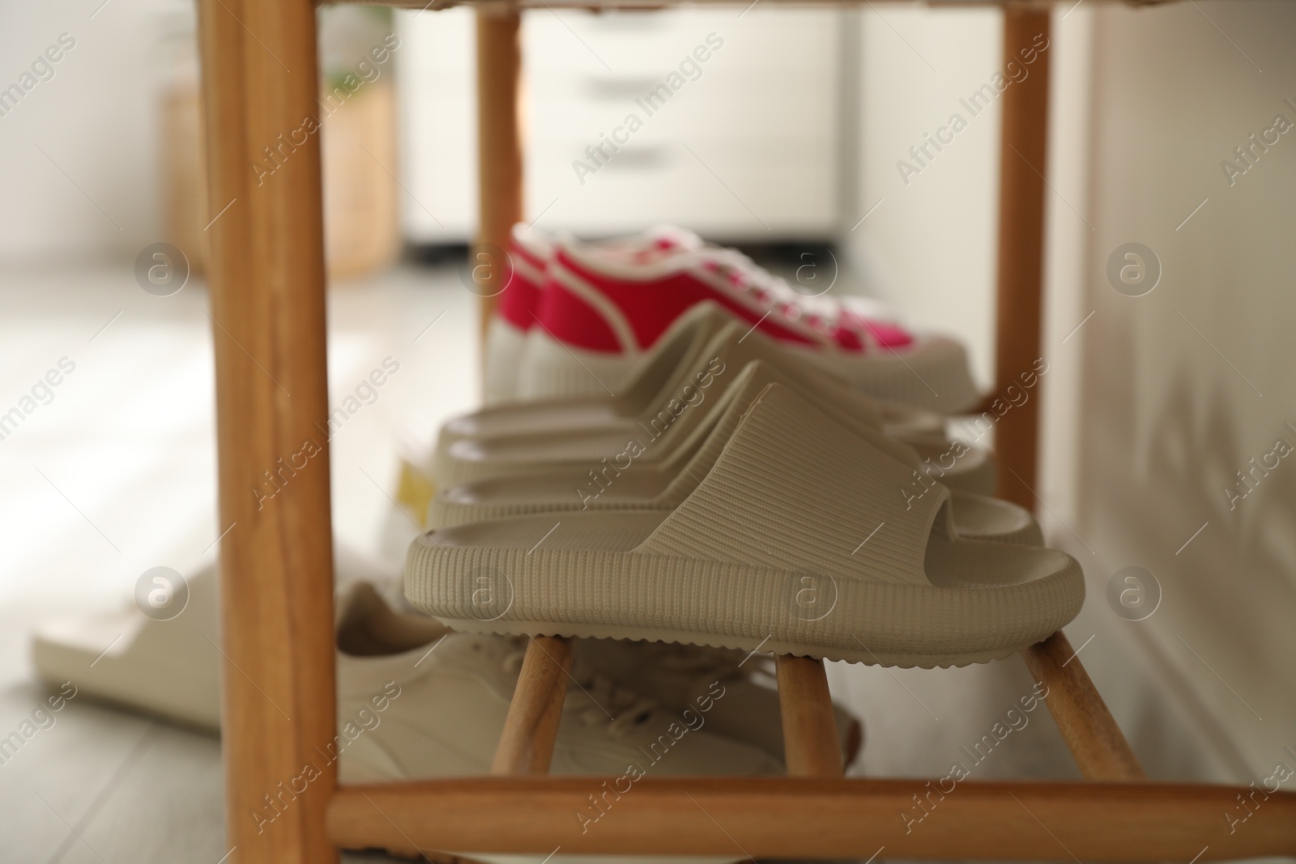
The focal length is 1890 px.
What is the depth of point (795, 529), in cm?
67.0
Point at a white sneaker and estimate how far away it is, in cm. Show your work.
Location: (697, 678)
Edge pixels: (578, 641), (861, 742)
Size in pixels = sqrt((861 - 578)^2 + (742 - 641)^2) = 300 px
Actual size: about 14.3 cm
Depth = focal length * actual size / size in pixels = 1890 * 14.3 / 300 = 90.1 cm
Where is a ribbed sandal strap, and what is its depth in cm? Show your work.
Location: (803, 500)
Edge pixels: (695, 490), (946, 516)
Size in pixels = sqrt((946 - 695)^2 + (516 - 490)^2) = 252 px
Actual size: about 9.1 cm
Depth = focal length * actual size / size in pixels = 1890 * 9.1 / 252 = 68.2 cm
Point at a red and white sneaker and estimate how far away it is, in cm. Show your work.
Location: (673, 283)
Edge pixels: (541, 306), (965, 352)
Size in pixels = sqrt((965 - 541)^2 + (352 - 306)^2) = 426 px
Actual size: about 24.0 cm
Depth = focal length * actual size / size in pixels = 1890 * 24.0 / 426 = 106.5 cm
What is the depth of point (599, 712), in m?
0.846
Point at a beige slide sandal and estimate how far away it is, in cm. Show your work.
Location: (762, 559)
Edge pixels: (410, 559), (1079, 565)
Size in pixels = sqrt((1079 - 410)^2 + (565 - 559)^2) = 669 px
Actual size: about 23.7 cm
Depth = focal length * actual size / size in pixels = 1890 * 23.7 / 669 = 67.0 cm
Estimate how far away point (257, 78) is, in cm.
59.9
